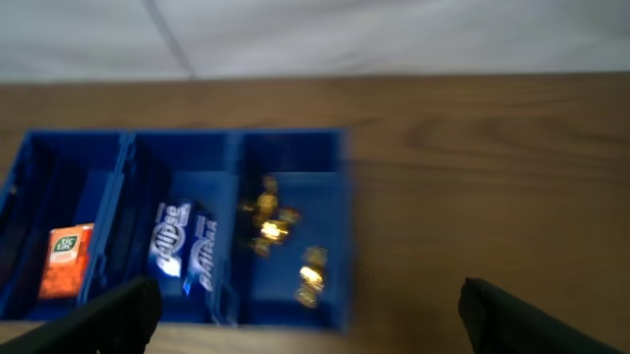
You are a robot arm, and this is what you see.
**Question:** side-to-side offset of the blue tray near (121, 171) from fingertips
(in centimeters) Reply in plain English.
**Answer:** The off-center distance of the blue tray near (121, 171) from the gripper centerline is 16 centimeters left.

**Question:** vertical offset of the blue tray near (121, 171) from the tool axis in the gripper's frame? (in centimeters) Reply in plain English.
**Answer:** The TCP, moving up or down in the gripper frame to center on the blue tray near (121, 171), needs to go 4 centimeters down.

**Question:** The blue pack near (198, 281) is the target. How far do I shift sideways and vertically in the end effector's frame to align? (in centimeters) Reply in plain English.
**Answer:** Aligning the claw with the blue pack near (198, 281) in gripper coordinates takes 10 centimeters left and 14 centimeters down.

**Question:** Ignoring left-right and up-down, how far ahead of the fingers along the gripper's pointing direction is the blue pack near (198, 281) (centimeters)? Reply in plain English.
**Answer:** The axial distance from the jaws to the blue pack near (198, 281) is 13 centimeters.

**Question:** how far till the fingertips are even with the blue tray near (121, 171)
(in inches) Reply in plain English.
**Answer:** Along the gripper's pointing direction, the blue tray near (121, 171) lies ahead of the fingertips by 6 inches.

